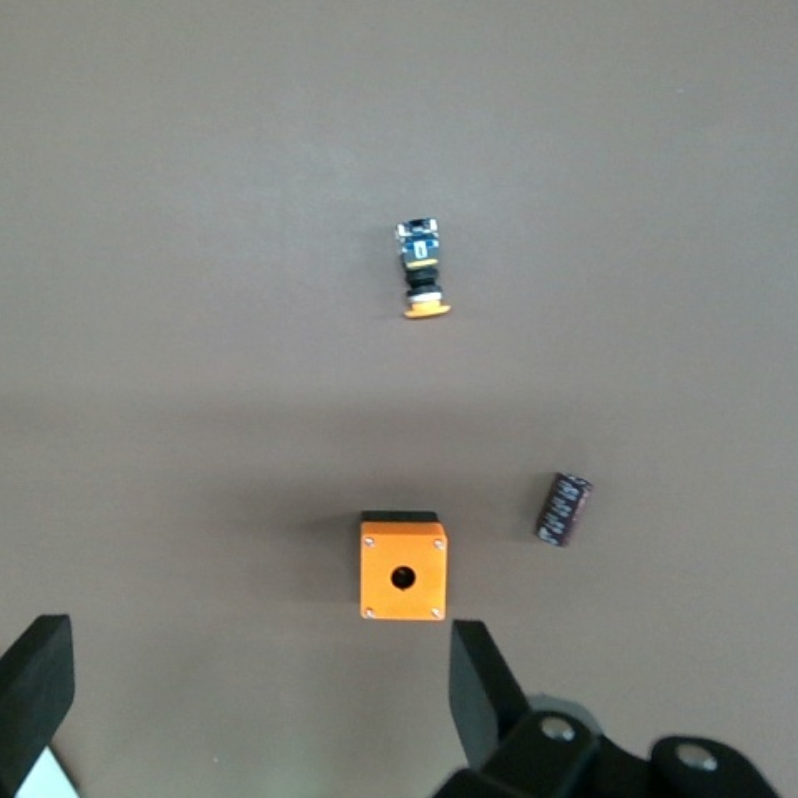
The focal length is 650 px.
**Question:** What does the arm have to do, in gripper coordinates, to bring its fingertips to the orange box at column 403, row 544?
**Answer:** Right by 9.4 cm / down by 10.8 cm / forward by 37.9 cm

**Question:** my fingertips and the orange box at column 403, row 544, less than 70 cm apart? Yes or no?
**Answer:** Yes

